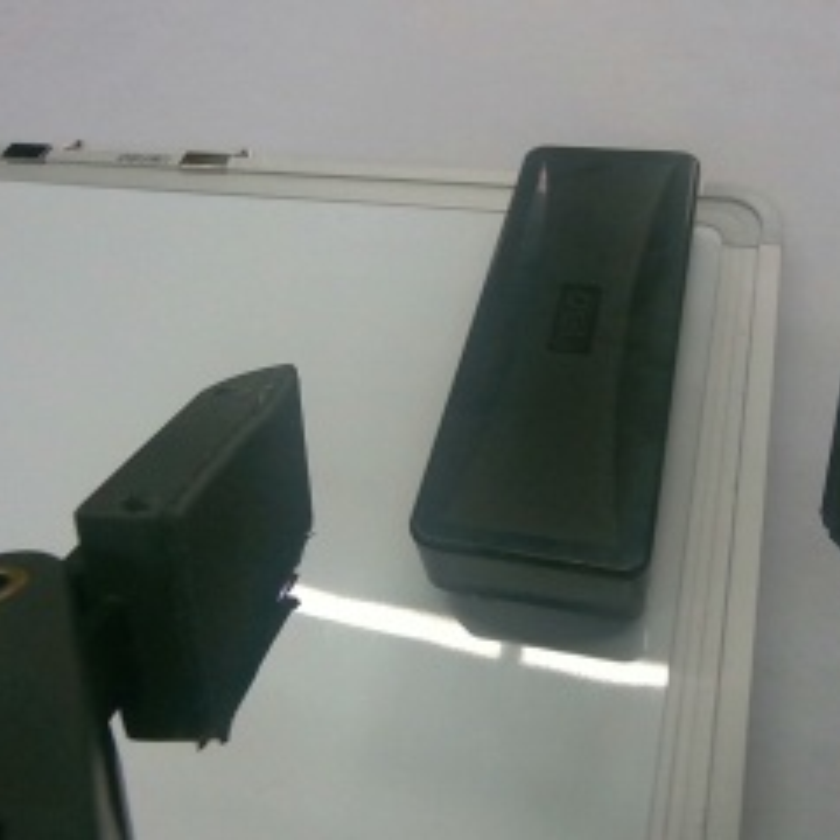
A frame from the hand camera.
Question: How far should the jaws open to grab the black board eraser seen at (537, 498)? (Unit: centimetres)
Answer: 4.7 cm

